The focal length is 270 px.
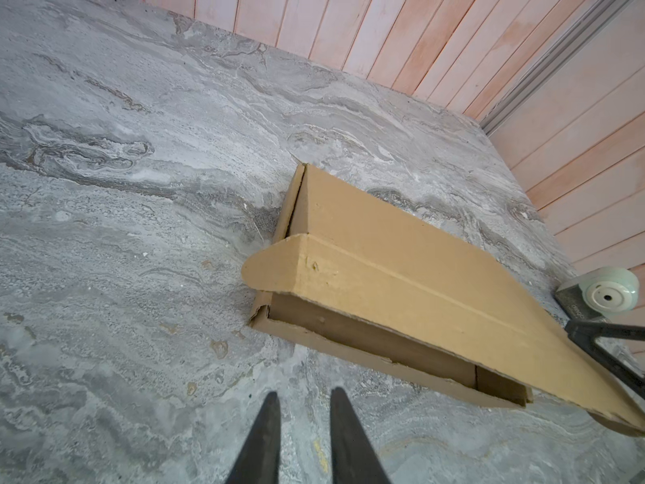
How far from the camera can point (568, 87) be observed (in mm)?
675

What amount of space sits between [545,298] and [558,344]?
0.993ft

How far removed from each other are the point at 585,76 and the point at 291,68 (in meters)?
0.66

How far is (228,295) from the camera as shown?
24.4 centimetres

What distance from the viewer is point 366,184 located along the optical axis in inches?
16.59

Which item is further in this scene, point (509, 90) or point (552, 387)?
point (509, 90)

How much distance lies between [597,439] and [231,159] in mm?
575

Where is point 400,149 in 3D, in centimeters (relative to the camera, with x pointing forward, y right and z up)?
(52.1, 14.3, 15.9)

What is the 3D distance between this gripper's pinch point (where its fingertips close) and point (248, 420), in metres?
0.14

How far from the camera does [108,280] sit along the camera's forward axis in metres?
0.21

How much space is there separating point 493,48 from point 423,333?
745 mm

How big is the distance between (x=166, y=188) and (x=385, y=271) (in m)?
0.23

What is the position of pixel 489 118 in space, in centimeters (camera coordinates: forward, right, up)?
(79.7, 46.1, 31.8)

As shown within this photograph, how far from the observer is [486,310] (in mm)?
218

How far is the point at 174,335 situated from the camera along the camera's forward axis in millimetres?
209

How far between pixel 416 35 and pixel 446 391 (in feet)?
2.00

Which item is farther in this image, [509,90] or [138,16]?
[509,90]

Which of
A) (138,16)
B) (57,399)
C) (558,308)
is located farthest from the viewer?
(558,308)

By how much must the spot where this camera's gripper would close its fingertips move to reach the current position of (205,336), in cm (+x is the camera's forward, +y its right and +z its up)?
(12.7, -9.1, -2.0)

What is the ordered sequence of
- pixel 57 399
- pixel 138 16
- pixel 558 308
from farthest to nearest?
1. pixel 558 308
2. pixel 138 16
3. pixel 57 399

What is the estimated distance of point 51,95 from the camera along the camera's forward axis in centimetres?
26.2

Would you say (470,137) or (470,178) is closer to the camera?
(470,178)

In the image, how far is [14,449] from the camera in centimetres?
14.3

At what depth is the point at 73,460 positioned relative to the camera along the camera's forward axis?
5.98 inches

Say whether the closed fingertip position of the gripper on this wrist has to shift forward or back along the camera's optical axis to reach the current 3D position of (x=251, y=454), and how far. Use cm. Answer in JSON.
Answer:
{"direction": "back", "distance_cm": 2.8}

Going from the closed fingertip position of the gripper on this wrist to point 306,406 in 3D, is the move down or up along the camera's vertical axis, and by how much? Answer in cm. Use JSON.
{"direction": "down", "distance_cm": 7.8}

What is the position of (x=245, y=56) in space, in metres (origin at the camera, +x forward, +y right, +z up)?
(0.450, -0.129, 0.287)
